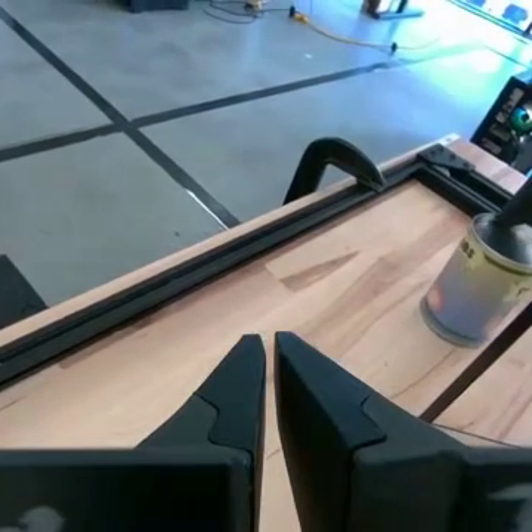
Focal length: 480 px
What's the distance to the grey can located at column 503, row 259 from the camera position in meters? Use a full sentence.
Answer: The distance from the camera to the grey can located at column 503, row 259 is 0.37 m.
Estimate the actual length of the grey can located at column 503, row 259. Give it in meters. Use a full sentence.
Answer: The actual length of the grey can located at column 503, row 259 is close to 0.12 m.
